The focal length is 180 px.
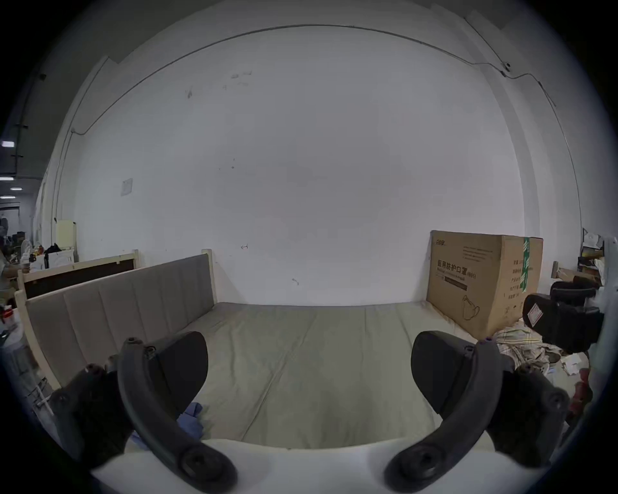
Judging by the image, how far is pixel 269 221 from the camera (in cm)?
112.2

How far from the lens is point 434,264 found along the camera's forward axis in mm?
1049

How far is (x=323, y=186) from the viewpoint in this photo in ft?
3.555

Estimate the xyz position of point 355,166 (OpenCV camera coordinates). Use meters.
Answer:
(0.294, -0.518, 1.059)

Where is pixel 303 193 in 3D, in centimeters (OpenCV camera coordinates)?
(-3.6, -33.6, 109.3)

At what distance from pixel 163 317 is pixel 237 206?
2.628 feet

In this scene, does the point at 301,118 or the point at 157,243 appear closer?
the point at 301,118

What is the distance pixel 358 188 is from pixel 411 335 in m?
0.880

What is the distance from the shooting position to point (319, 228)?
1111 millimetres

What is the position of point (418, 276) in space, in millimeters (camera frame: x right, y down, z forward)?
(753, 197, 1113)

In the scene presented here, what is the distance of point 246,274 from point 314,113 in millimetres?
1194

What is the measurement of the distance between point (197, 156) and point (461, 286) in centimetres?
191.7

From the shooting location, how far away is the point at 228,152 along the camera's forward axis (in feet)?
3.561

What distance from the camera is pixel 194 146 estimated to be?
108.8 centimetres

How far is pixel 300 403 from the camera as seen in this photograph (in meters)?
0.399

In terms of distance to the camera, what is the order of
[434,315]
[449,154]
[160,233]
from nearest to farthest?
[434,315] → [449,154] → [160,233]

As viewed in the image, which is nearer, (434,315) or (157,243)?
(434,315)

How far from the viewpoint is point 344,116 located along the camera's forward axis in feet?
3.352

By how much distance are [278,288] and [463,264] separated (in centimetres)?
111.2

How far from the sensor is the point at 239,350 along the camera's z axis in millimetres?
650

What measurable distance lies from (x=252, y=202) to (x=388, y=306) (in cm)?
110.7

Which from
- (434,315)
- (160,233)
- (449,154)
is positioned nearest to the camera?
(434,315)

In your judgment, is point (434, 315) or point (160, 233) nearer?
point (434, 315)
